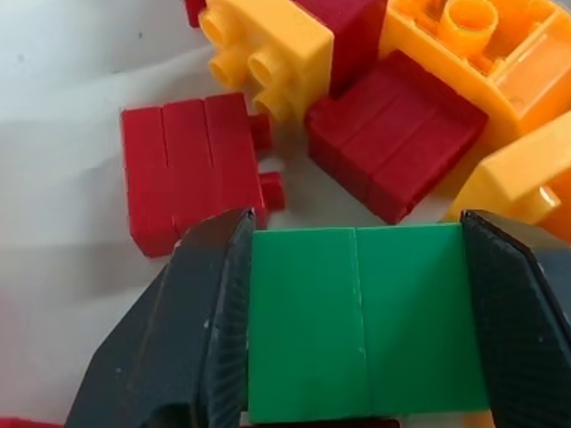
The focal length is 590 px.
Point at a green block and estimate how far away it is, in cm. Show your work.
Position in the image: (371, 312)
Endpoints: (359, 227), (368, 417)
Apparent span = sqrt((368 - 359)^2 + (417 - 227)^2) = 190 px
Actual span ≈ 3.1 cm
Depth = focal length * actual span / apparent span = 590 * 3.1 / 190 = 9.6 cm
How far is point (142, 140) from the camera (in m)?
0.130
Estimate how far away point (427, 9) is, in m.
0.144
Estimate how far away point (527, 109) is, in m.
0.125
